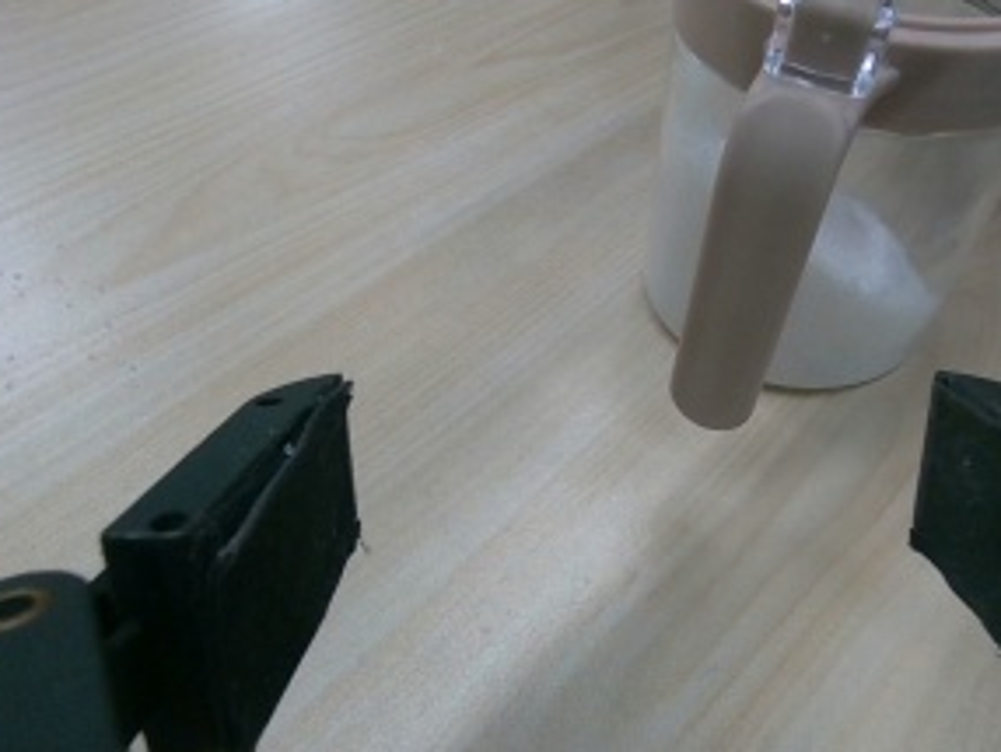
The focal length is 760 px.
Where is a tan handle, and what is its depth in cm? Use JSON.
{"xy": [796, 124], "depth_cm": 11.3}
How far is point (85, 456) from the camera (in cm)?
17.0
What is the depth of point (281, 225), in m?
0.226
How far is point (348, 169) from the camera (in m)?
0.246
